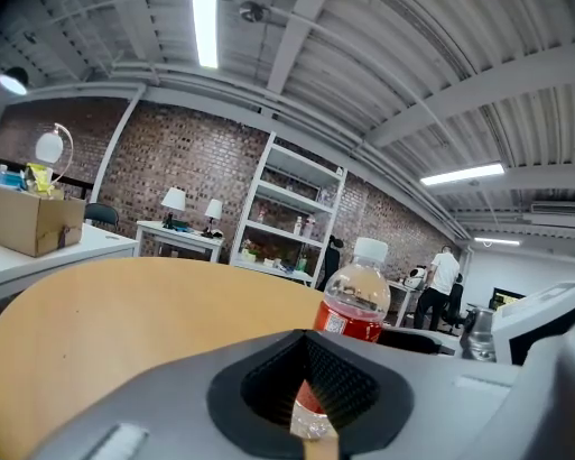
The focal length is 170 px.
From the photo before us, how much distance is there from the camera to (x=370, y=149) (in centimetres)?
222.2

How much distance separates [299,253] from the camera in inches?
97.64

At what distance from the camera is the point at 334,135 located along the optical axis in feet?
7.273

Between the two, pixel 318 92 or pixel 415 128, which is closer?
pixel 415 128

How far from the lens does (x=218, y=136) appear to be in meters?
2.174

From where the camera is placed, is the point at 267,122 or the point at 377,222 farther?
the point at 377,222

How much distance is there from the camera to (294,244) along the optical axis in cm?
247.0

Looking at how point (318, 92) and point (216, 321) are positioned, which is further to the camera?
point (318, 92)

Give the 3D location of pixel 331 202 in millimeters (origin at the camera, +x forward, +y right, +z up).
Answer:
(2633, 692, 448)

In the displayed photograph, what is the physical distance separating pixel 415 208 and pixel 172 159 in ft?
14.942

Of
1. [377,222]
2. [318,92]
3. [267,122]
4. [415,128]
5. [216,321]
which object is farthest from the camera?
[377,222]

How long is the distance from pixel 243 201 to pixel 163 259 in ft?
5.706

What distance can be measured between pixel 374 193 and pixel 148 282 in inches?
130.35

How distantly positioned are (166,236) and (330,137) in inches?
94.08

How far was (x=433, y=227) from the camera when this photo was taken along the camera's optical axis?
346.6 centimetres

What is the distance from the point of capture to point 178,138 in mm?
2024

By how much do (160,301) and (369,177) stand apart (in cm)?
323.8

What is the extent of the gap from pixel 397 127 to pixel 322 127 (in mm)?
1002

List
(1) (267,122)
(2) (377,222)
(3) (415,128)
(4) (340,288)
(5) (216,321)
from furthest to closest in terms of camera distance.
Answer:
(2) (377,222)
(1) (267,122)
(3) (415,128)
(5) (216,321)
(4) (340,288)

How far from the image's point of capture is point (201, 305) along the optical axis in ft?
1.236

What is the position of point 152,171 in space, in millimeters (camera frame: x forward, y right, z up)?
(1944, -1816, 826)

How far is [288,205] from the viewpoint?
7.916 ft

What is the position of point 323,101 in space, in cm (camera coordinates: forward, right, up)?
(213.2, 48.1, 187.9)
